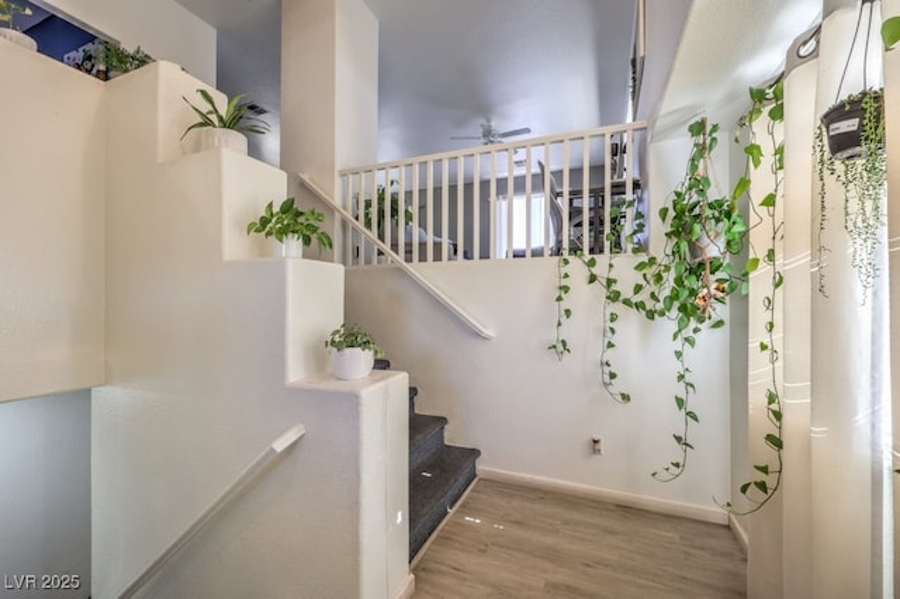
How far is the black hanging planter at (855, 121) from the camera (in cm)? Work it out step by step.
Edge pixels: (851, 96), (851, 158)
Real span ≈ 14.7 cm
Span in pixels = 158 - 96 = 62 px
Focal length ≈ 380 px
Depth = focal length × real span / span in pixels = 380 × 14.7 / 62 = 90.1 cm
